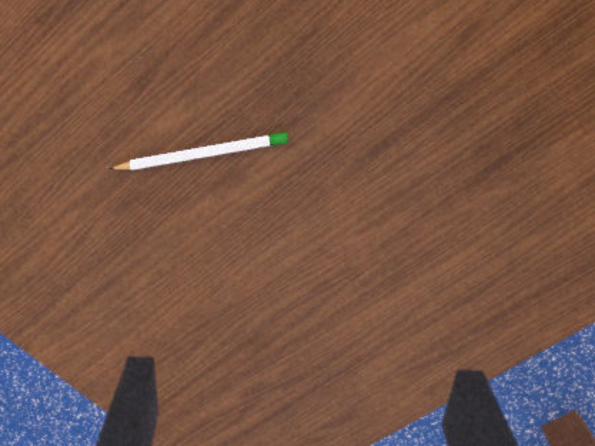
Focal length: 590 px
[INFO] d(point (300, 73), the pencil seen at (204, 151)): 8.4 cm
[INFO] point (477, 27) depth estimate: 38.3 cm
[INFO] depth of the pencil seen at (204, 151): 40.5 cm
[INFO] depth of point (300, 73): 39.0 cm
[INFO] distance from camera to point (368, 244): 45.7 cm
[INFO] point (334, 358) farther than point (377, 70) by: 11.8 cm
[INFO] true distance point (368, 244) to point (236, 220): 10.3 cm
